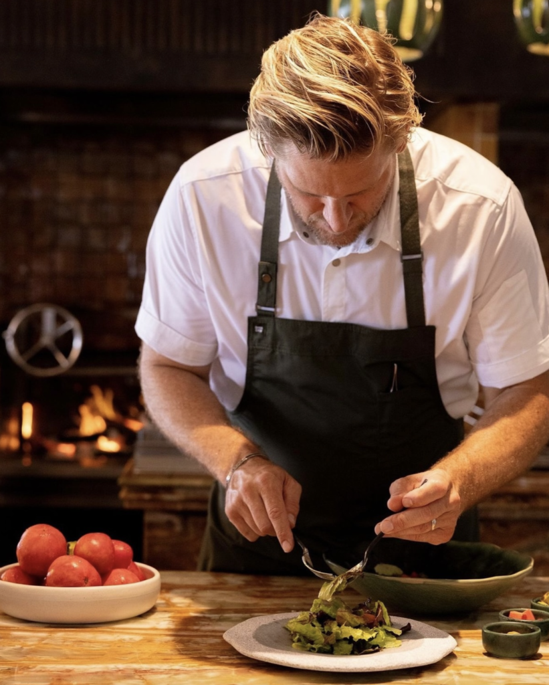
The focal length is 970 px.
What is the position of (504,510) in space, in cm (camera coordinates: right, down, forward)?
(70, 51, 294)

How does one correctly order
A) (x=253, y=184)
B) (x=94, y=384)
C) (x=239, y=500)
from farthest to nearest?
(x=94, y=384), (x=253, y=184), (x=239, y=500)

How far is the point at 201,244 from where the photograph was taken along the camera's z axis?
1.90 metres

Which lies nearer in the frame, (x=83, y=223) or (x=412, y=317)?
(x=412, y=317)

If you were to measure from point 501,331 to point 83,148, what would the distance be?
120 inches

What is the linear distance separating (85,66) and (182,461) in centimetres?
152

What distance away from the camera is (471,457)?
1.66 metres

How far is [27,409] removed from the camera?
4336 mm

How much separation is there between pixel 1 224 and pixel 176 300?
9.06 ft

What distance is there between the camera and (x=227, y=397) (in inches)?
80.6

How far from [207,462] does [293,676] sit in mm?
513

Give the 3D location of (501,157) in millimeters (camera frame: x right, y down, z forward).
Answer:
(1075, -874, 4594)

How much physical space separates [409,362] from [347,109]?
1.87 ft

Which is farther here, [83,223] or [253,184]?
[83,223]

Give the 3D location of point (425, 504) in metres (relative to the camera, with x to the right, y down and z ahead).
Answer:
(0.23, 0.25, 1.50)

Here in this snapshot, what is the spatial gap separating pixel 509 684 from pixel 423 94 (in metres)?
2.78

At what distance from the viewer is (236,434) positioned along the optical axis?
1806 millimetres

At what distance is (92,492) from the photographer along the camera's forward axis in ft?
12.9

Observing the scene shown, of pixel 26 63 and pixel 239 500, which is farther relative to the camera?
pixel 26 63

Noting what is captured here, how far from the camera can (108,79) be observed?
3.56 metres

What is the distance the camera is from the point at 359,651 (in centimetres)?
141

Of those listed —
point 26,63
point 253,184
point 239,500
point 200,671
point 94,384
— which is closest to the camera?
point 200,671

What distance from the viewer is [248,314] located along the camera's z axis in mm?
1922
